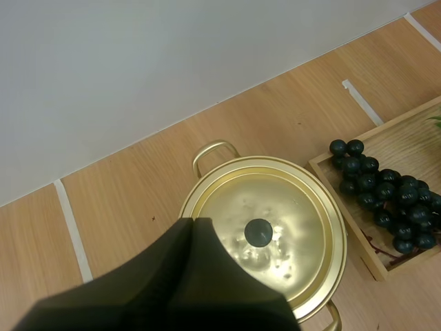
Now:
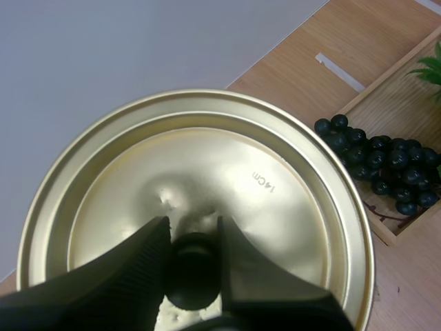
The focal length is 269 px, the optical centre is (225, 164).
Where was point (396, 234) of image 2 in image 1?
[388, 270]
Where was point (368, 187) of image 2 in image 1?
[369, 217]
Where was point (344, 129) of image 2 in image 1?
[359, 155]
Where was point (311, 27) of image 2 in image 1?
[344, 54]
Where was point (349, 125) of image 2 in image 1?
[363, 152]
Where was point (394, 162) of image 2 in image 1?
[403, 196]
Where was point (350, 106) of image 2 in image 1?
[366, 136]
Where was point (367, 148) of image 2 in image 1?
[377, 178]
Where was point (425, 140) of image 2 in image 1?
[432, 185]
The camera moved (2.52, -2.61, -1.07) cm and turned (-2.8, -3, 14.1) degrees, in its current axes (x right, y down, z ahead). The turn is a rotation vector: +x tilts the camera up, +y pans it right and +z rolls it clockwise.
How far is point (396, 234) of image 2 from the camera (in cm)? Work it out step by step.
In image 1: (388, 270)
Lens distortion: small
Corrected for the turn = (388, 270) rotated by (2.8, 3, -14.1) degrees = (425, 214)
Shift in x = 425 − 396 = 29 px
Pixels from centre = 425 − 225 = 200 px
Depth = (focal length × move right − pixels from centre × move ahead) ÷ shift = (269 × 2.52 − 200 × (-1.07)) ÷ 29 = (677.88 − (-214)) ÷ 29 = 891.88 ÷ 29 = 30.8 cm
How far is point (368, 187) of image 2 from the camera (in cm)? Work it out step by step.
In image 1: (369, 217)
Lens distortion: small
Corrected for the turn = (369, 217) rotated by (2.8, 3, -14.1) degrees = (394, 166)
Shift in x = 394 − 368 = 26 px
Pixels from centre = 394 − 225 = 169 px
Depth = (focal length × move right − pixels from centre × move ahead) ÷ shift = (269 × 2.52 − 169 × (-1.07)) ÷ 26 = (677.88 − (-180.83)) ÷ 26 = 858.71 ÷ 26 = 33.0 cm
